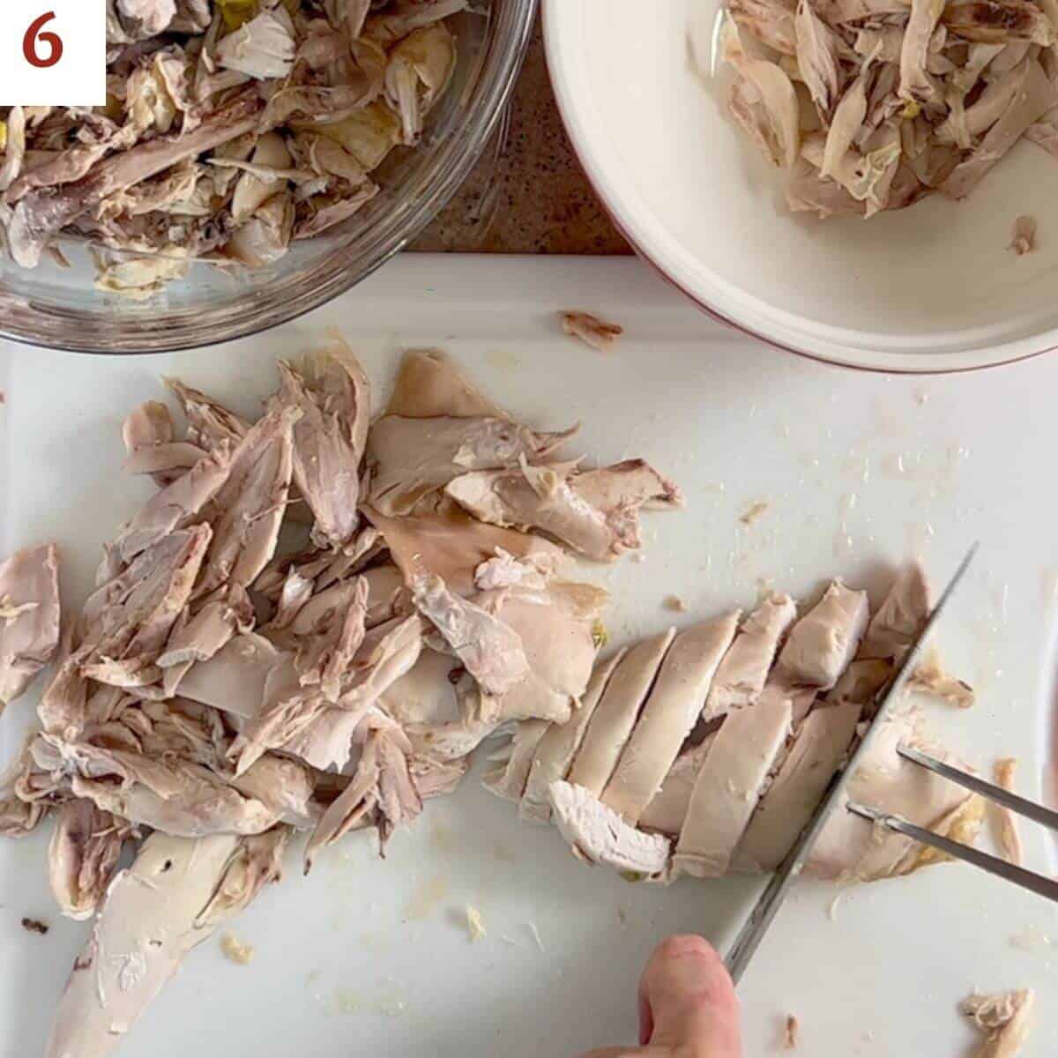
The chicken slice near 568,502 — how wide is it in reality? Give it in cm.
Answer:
2.2
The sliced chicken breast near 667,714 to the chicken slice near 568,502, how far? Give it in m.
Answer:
0.064
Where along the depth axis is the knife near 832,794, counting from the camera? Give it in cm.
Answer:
55.4
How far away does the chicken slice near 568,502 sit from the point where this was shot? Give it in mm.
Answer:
559
